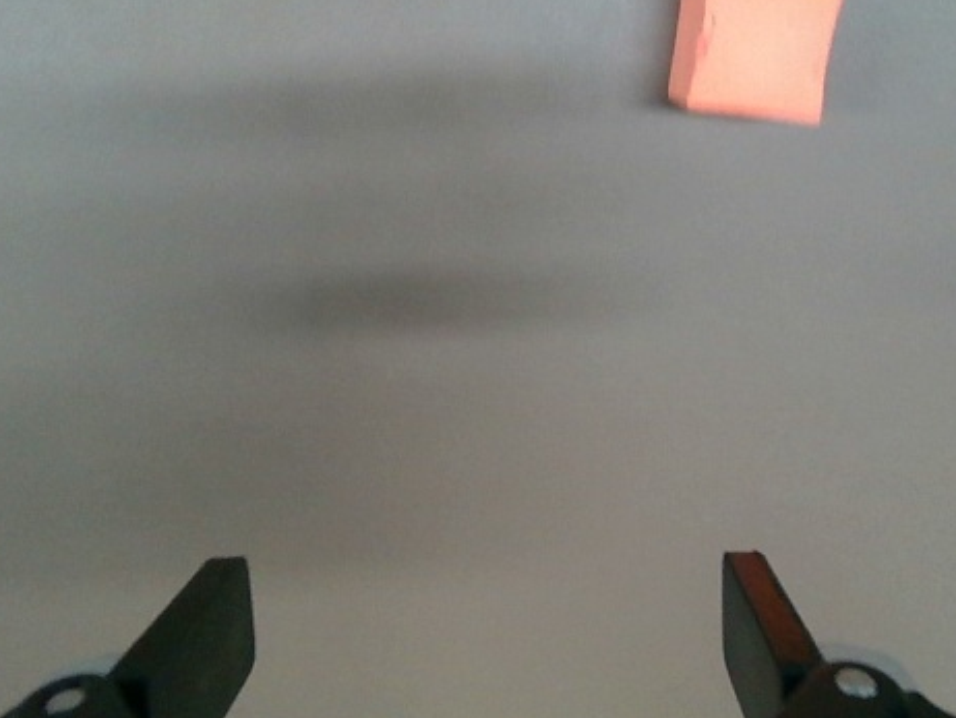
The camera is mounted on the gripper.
Query: What forward advance puts the fingertips level with the orange block at 758,15?
[1] 0.11 m
[2] 0.20 m
[3] 0.38 m
Result: [2]
Query: Sideways distance, fingertips to the orange block at 758,15?
[1] 0.11 m to the right
[2] 0.11 m to the left
Result: [1]
